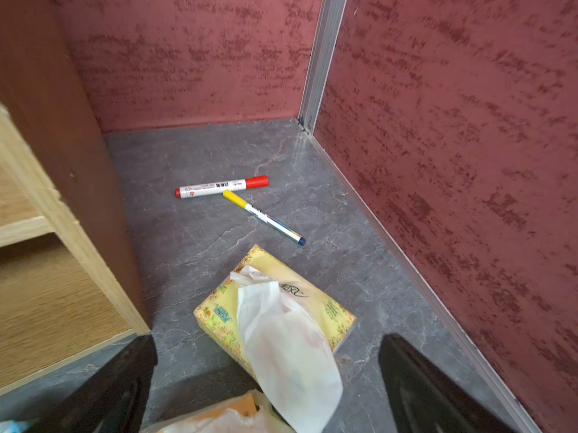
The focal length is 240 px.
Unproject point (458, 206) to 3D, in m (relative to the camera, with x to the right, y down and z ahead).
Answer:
(0.215, -0.012, 0.338)

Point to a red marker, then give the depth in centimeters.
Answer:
[221,186], 36.4 centimeters

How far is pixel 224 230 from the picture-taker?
1.087 ft

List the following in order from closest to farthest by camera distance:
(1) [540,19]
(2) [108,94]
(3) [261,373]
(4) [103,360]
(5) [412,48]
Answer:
1. (3) [261,373]
2. (4) [103,360]
3. (1) [540,19]
4. (5) [412,48]
5. (2) [108,94]

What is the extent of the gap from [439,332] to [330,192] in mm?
227

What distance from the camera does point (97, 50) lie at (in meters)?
0.359

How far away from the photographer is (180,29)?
38.9 centimetres

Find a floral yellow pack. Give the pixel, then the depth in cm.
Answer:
[274, 300], 18.0 cm

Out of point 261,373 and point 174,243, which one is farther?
point 174,243

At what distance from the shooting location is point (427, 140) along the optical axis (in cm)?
36.0

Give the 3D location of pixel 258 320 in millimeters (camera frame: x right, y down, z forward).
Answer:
(-24, 73, 181)

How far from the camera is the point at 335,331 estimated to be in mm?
222

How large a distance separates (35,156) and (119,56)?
1.332ft

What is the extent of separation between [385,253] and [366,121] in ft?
0.755

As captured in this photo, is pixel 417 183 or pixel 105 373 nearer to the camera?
pixel 105 373

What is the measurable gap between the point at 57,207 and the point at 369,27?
1.584 ft

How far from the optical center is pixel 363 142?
0.470m

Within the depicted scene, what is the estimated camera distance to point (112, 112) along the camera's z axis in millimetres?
426

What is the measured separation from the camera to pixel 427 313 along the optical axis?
31.3 cm
